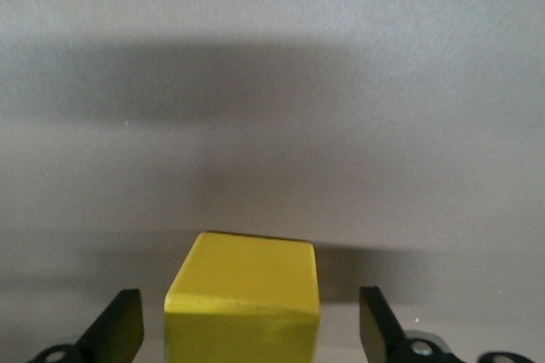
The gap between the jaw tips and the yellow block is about 1.4 in.
